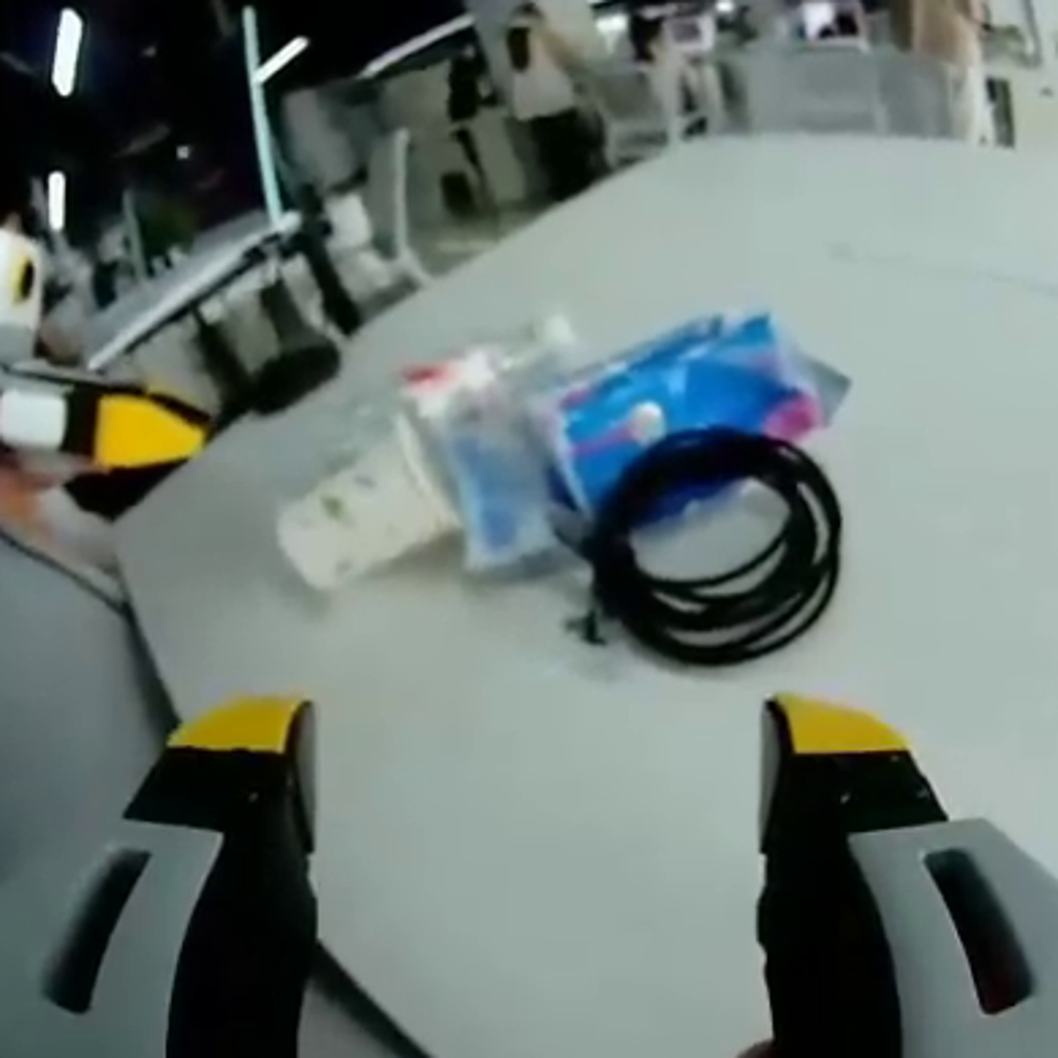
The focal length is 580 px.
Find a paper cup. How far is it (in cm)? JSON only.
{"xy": [379, 509], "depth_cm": 26.1}
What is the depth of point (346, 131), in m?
3.60
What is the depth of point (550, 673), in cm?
21.5
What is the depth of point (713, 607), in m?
0.20
